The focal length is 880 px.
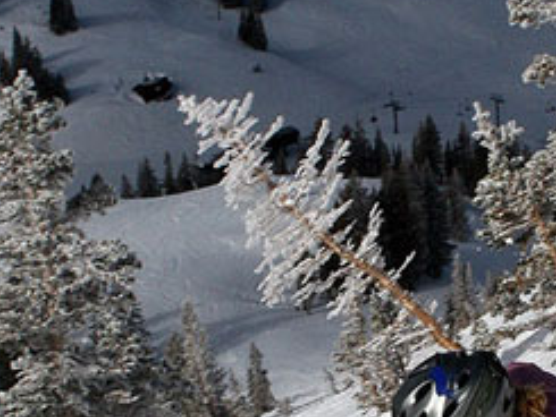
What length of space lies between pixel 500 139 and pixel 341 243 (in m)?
5.87

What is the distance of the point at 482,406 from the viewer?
12.1ft

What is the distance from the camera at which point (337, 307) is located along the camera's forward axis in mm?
15869

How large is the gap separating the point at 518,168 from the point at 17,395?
38.3ft

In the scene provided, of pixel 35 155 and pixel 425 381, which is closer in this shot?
pixel 425 381

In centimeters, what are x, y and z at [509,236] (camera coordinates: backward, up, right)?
(-1968, -64, 531)

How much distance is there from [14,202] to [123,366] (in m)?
3.67

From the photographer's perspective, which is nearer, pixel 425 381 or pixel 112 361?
pixel 425 381

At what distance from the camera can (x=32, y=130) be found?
17600 mm

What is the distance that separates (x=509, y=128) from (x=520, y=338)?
9861 mm

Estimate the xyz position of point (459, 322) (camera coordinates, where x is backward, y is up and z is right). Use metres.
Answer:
(-68.38, -9.12, 14.43)

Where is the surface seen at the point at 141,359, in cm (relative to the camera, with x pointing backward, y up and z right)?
(-1818, -307, -270)

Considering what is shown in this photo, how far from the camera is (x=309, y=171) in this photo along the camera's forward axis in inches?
623

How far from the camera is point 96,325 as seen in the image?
1744cm

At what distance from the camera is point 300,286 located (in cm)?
1671

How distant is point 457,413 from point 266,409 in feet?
240

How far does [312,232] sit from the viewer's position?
1586 cm

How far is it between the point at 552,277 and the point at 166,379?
923 centimetres

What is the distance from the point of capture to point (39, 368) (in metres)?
16.8

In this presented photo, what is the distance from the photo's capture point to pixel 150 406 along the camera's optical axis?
18.3 meters
